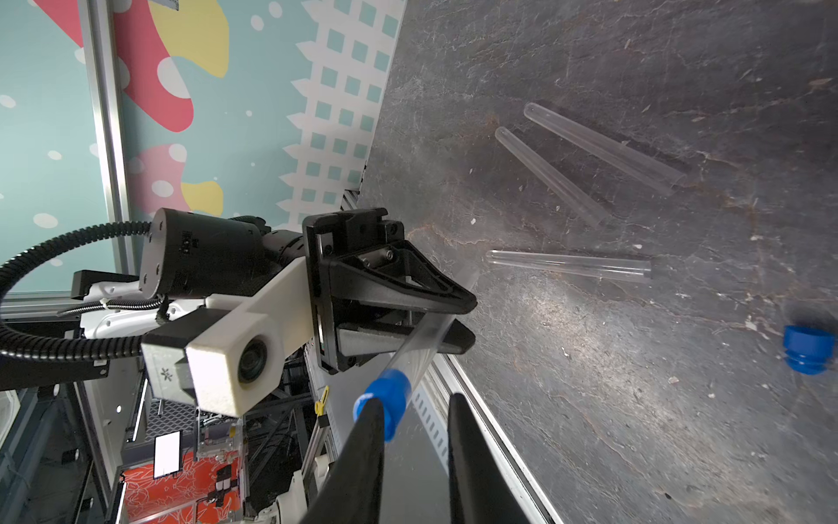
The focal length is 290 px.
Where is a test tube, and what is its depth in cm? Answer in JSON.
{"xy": [633, 162], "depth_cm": 21.7}
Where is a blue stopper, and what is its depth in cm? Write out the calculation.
Position in the image: (388, 388)
Edge pixels: (367, 388), (403, 413)
Apparent size = sqrt((403 - 367)^2 + (413 - 388)^2) = 44 px
Actual size ≈ 1.4 cm
Depth = focal length * actual size / apparent size = 290 * 1.4 / 44 = 9.2 cm
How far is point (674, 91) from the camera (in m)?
0.204
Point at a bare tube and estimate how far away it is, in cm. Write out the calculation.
Position in the image: (589, 266)
Edge pixels: (488, 260), (650, 272)
Apparent size = sqrt((650 - 488)^2 + (272 - 260)^2) = 162 px
Actual size ≈ 14.4 cm
Depth = focal length * actual size / apparent size = 290 * 14.4 / 162 = 25.8 cm
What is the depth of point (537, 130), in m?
0.292
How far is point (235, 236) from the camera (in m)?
0.216
